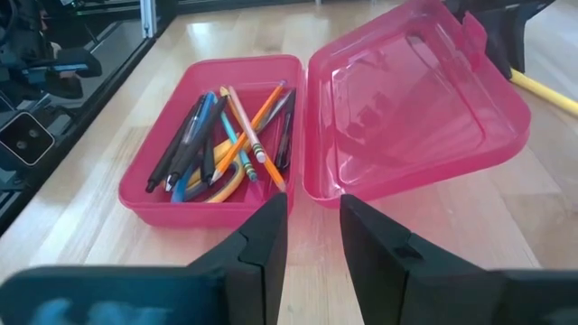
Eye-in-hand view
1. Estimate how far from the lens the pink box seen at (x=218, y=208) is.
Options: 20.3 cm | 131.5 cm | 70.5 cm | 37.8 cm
20.3 cm
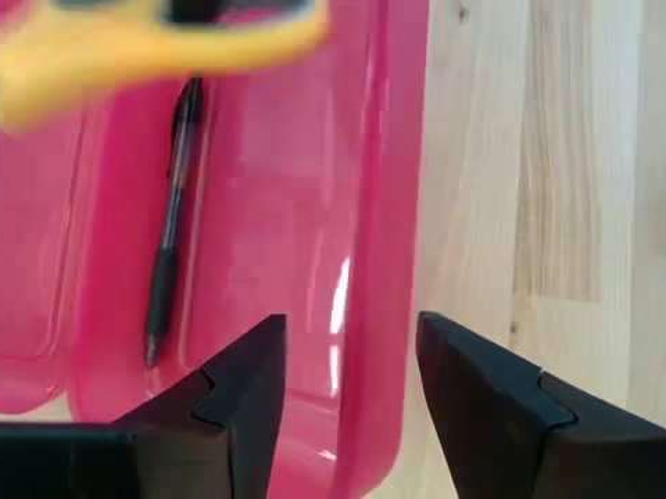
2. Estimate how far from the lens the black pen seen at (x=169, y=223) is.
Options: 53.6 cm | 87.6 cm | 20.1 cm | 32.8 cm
20.1 cm
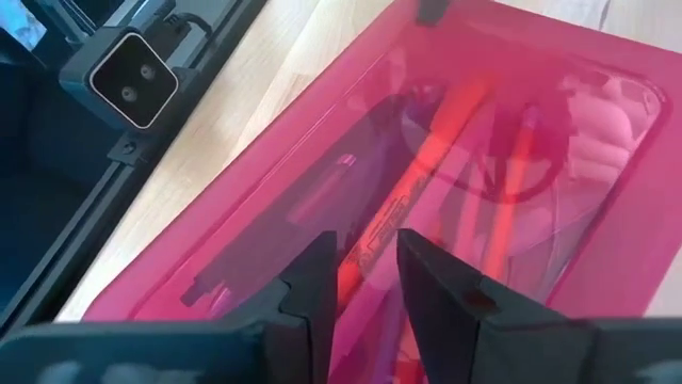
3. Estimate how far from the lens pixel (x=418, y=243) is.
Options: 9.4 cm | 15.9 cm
9.4 cm
